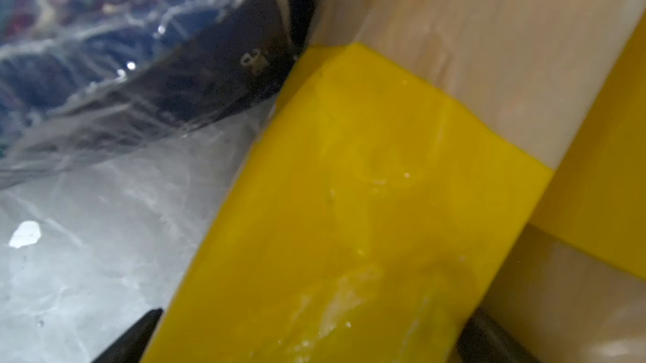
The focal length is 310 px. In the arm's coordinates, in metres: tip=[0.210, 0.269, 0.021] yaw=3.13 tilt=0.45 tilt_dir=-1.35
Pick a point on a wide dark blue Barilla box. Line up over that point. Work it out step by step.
Wide dark blue Barilla box: pixel (39, 44)
Spot straight below the gripper: (307, 322)
Gap right in the picture ≈ -0.038 m
Gap up in the picture ≈ 0.067 m
Picture right, in the arm's axes = (cos(yaw), sin(yaw)) = (cos(3.13), sin(3.13)) = (-1.000, 0.012)
Picture up, in the arm's axes = (-sin(yaw), cos(yaw)) = (-0.012, -1.000)
Move = gap right × picture right + gap up × picture up = -0.038 × (-1.000, 0.012) + 0.067 × (-0.012, -1.000) = (0.037, -0.067) m
Goal = tip + move = (0.210, 0.269) + (0.037, -0.067) = (0.247, 0.202) m
Length of the move = √(0.037² + (-0.067)²) = 0.077 m
Already lined up (within 0.02 m)? 0.077 ≥ 0.02, so no
